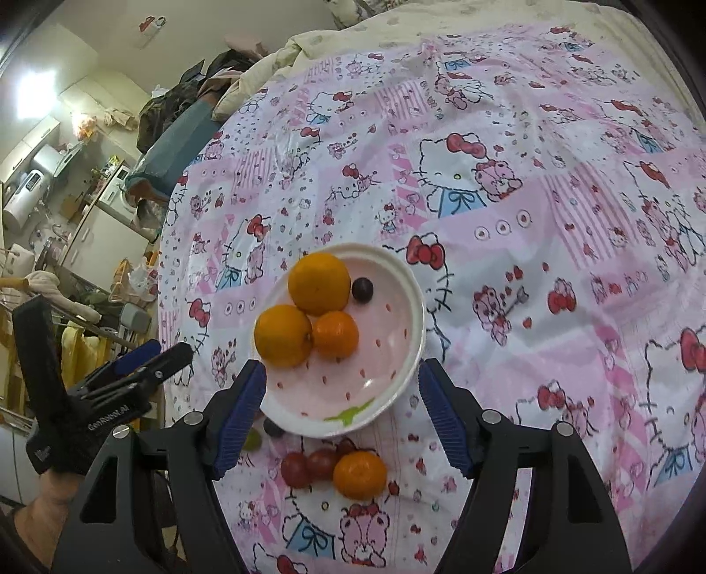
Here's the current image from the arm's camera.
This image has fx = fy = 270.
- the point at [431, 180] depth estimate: 28.1 centimeters
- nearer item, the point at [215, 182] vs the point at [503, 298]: The point at [503, 298]
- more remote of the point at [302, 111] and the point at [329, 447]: The point at [302, 111]
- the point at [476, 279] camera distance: 21.4 centimeters
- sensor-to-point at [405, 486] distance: 17.3 centimeters
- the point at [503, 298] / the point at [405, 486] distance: 17.5 centimeters
